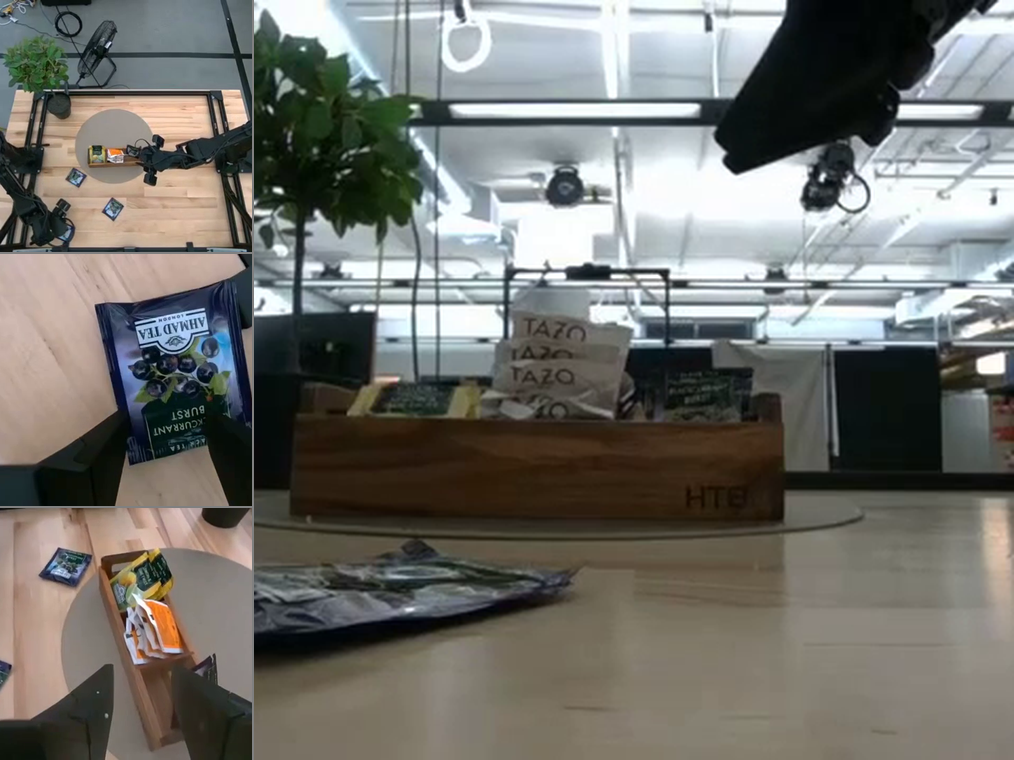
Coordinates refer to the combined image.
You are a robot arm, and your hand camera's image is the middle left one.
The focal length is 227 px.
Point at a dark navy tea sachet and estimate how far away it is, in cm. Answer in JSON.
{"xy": [176, 373], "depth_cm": 10.4}
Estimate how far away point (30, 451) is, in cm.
10.7
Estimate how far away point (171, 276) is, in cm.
10.9
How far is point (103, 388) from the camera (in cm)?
10.8
